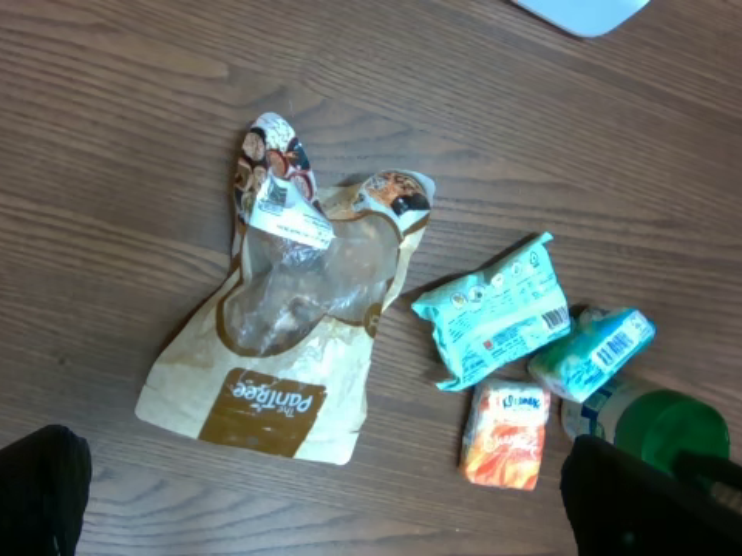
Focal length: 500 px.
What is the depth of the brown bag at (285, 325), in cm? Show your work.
Physical span ~ 18.6 cm
Edge pixels: (237, 444), (343, 187)
Span in the image = sqrt((343 - 237)**2 + (444 - 187)**2) = 278 px
Distance = focal length * physical span / span in the image = 500 * 18.6 / 278 = 33.5 cm
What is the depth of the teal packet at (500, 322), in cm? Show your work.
Physical span ~ 6.9 cm
Edge pixels: (475, 271), (518, 357)
Span in the image = sqrt((518 - 475)**2 + (357 - 271)**2) = 96 px
Distance = focal length * physical span / span in the image = 500 * 6.9 / 96 = 35.9 cm
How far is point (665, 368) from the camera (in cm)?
41.0
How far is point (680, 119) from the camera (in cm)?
39.5
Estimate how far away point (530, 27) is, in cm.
36.8
